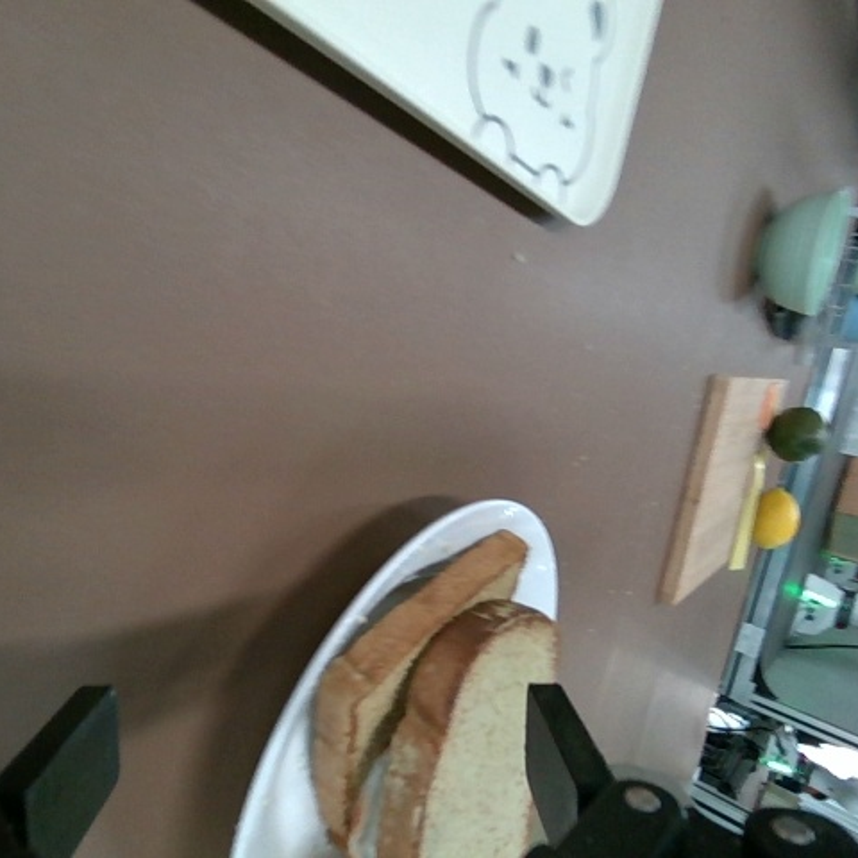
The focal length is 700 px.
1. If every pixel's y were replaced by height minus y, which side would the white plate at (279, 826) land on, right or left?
left
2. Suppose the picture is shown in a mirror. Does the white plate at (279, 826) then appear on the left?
no
